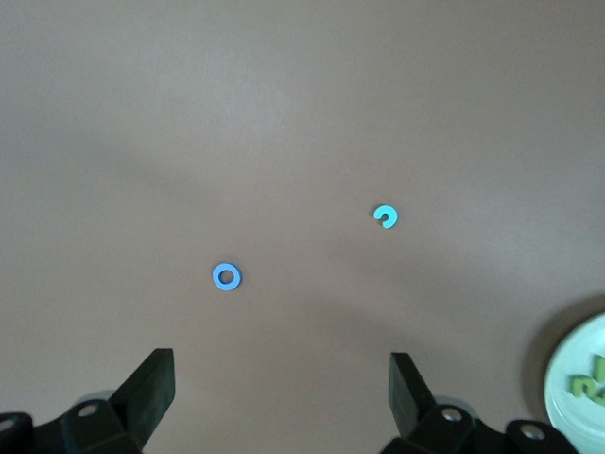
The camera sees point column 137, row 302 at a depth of 0.45 m.
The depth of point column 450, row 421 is 0.10 m.
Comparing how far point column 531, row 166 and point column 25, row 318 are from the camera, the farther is point column 25, row 318.
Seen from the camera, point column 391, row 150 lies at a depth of 0.40 m.
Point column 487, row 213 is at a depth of 0.40 m.
